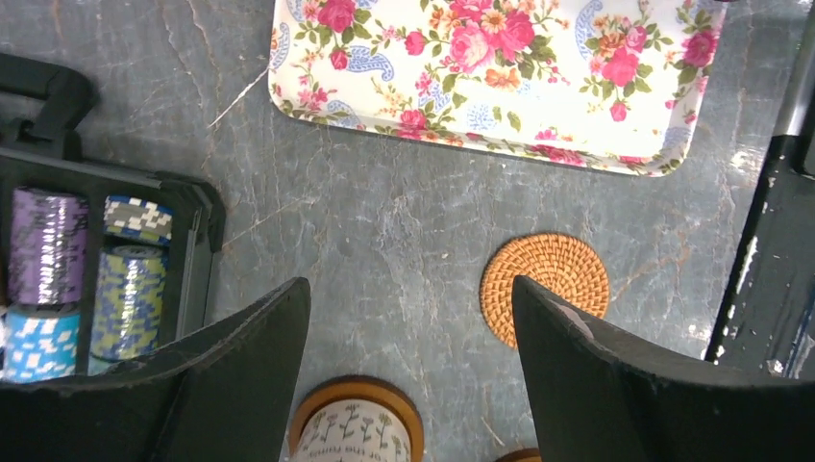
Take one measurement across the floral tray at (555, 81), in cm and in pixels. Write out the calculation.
True size ≈ 29.7 cm
Edges: (270, 88), (703, 88)
Apparent size = 703 - 270 = 433 px
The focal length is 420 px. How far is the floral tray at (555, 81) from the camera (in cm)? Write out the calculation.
Depth = focal length · true size / apparent size = 420 · 29.7 / 433 = 28.8 cm
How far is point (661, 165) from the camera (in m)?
0.30
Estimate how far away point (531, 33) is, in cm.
28.8
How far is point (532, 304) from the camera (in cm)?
12.1
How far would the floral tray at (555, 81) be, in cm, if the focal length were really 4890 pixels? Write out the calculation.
Depth = focal length · true size / apparent size = 4890 · 29.7 / 433 = 335.4 cm
